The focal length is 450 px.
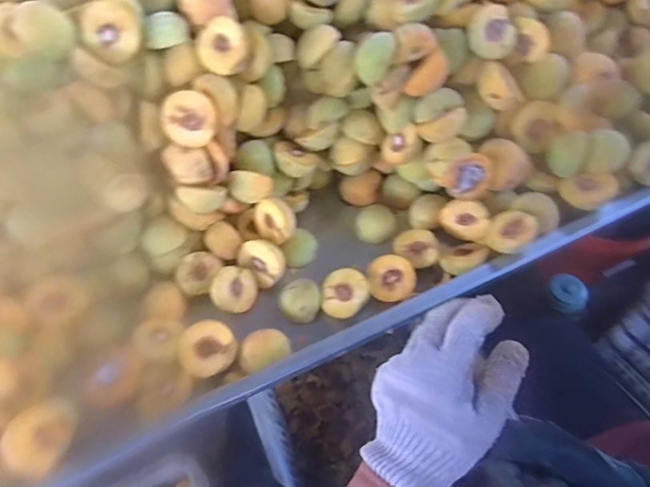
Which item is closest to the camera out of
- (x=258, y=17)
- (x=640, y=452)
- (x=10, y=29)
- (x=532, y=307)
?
(x=640, y=452)

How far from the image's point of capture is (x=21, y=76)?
0.539 metres

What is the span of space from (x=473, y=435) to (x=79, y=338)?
546 mm

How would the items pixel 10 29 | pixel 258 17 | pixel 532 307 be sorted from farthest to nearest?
pixel 532 307 → pixel 258 17 → pixel 10 29

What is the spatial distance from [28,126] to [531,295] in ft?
2.751

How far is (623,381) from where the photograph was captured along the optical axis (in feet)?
3.055

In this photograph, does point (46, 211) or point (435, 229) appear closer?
point (46, 211)

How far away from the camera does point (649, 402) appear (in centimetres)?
90.3

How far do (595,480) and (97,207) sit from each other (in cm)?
60.1

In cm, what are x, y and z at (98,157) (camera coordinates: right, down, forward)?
(-28.6, -10.8, 56.7)

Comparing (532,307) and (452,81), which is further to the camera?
(532,307)

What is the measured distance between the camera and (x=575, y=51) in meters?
0.685

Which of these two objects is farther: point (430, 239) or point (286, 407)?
point (286, 407)

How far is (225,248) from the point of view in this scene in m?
0.649

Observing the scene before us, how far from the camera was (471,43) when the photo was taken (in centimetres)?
60.8

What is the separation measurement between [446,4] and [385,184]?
0.884 feet

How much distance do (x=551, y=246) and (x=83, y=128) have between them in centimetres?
61.4

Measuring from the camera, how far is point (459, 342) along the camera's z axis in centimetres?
31.8

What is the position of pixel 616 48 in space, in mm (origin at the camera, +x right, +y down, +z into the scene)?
(472, -315, 728)

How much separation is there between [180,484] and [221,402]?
26.5 centimetres

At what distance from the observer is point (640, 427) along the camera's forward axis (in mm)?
474

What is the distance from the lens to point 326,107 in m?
0.628

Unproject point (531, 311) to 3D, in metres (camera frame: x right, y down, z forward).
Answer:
(0.393, 0.130, 0.855)
